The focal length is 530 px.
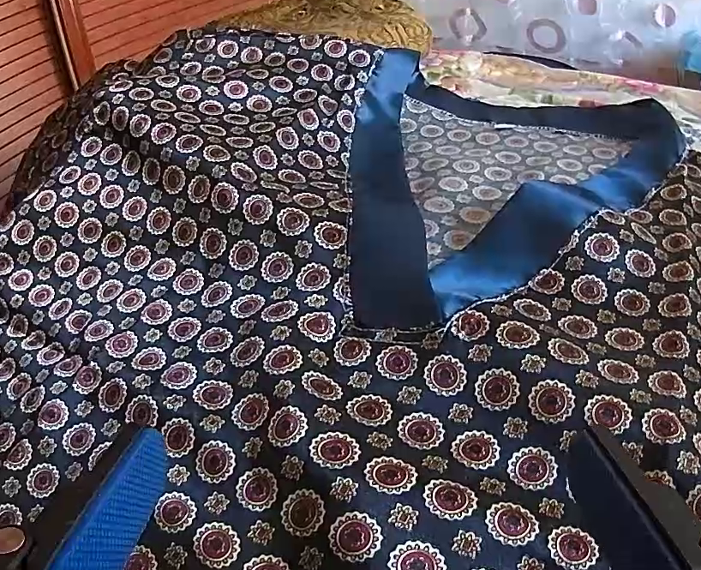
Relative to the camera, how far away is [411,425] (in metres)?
0.179

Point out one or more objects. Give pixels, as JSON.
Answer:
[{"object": "plain blue V-neck band", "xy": [397, 231]}]

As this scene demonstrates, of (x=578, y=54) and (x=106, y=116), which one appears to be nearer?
(x=106, y=116)

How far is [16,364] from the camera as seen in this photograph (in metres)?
0.238

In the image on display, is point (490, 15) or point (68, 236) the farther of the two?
point (490, 15)

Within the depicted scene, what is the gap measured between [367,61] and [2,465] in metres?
0.346

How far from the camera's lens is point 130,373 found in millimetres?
221

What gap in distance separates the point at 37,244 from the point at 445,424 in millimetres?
260

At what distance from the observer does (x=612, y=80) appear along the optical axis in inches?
47.88

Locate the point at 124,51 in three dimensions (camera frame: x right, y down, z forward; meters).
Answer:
(-0.413, -0.423, 0.854)

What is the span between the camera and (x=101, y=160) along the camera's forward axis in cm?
31.5

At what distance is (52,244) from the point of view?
0.951ft

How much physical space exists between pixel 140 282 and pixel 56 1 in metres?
0.707

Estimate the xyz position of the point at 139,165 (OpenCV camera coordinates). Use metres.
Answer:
(-0.133, -0.075, 0.315)

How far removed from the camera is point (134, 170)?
0.314m

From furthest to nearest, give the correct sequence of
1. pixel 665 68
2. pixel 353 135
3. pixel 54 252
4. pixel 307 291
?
pixel 665 68
pixel 353 135
pixel 54 252
pixel 307 291

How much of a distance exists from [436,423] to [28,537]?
0.136m

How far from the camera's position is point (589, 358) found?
187 millimetres
